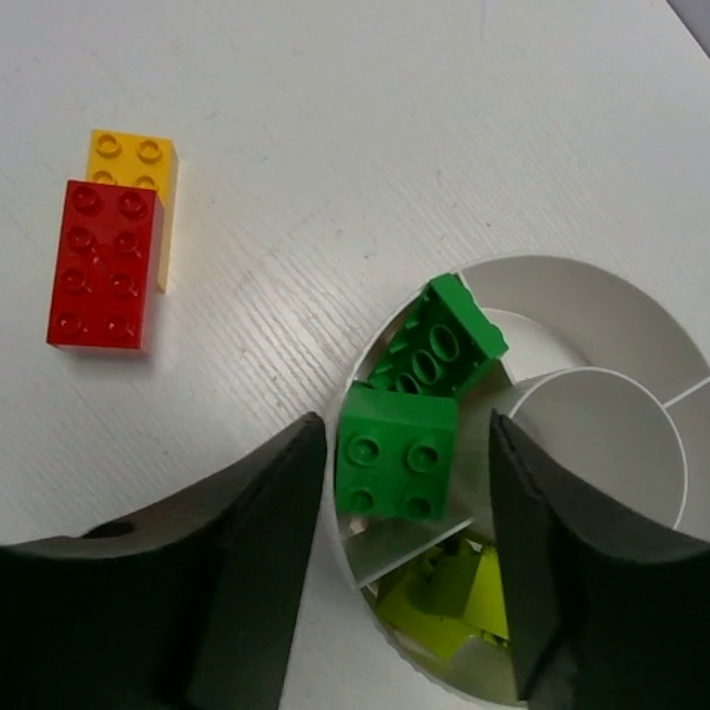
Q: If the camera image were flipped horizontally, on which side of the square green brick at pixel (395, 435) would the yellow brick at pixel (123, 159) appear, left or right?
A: right
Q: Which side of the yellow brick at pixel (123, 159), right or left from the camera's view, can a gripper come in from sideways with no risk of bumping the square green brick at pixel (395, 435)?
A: left
